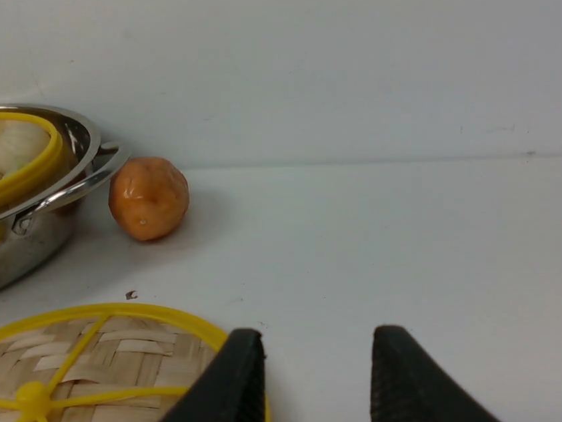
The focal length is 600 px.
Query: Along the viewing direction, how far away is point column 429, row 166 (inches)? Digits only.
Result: 21
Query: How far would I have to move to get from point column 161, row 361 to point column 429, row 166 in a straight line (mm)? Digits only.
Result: 322
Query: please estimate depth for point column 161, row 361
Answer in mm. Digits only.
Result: 321
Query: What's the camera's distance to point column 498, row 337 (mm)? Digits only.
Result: 351
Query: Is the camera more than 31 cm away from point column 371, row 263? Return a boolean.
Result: True
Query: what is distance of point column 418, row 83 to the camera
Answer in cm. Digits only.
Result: 52
